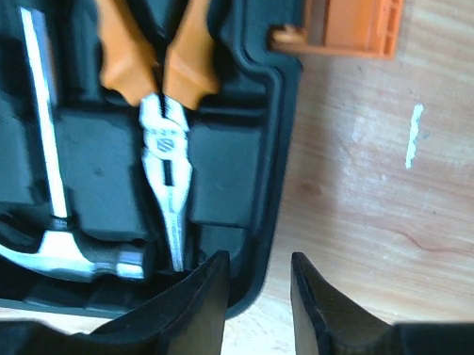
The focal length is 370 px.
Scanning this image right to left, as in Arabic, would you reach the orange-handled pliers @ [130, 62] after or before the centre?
after

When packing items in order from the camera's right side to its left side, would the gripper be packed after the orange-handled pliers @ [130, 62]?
no

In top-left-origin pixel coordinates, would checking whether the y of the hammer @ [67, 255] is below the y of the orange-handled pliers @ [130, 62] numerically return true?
no

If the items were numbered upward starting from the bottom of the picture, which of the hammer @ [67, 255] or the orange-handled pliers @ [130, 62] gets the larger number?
the orange-handled pliers

